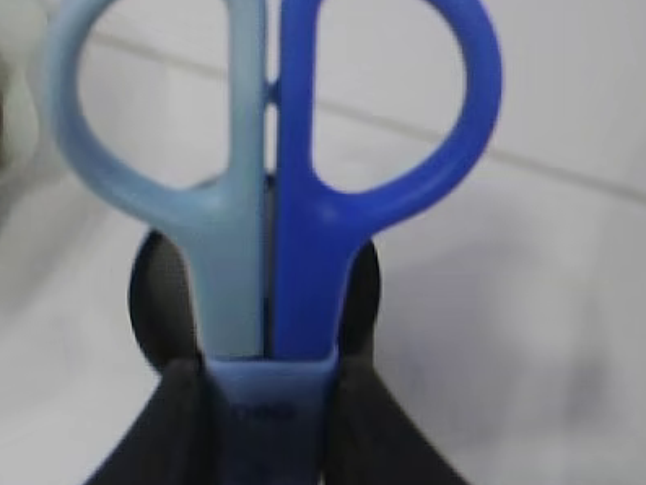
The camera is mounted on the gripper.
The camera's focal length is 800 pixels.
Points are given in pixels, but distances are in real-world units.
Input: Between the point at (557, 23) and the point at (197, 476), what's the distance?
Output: 15.4 in.
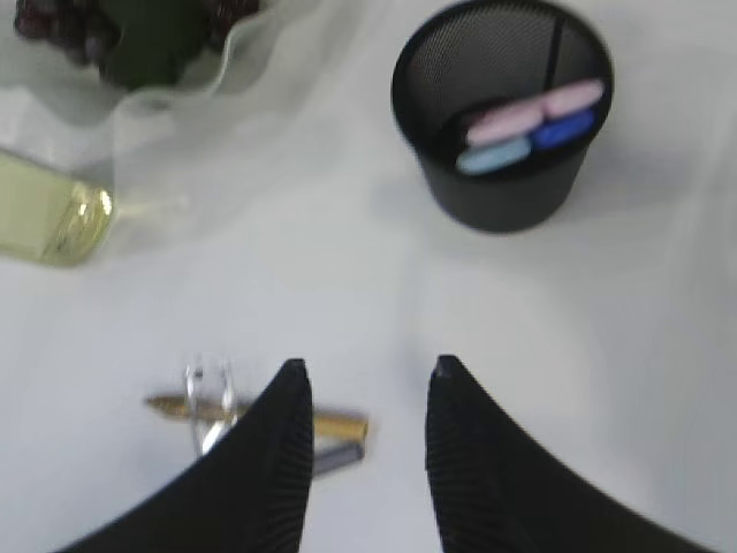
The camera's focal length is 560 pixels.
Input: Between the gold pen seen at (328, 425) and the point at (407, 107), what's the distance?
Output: 6.6 in.
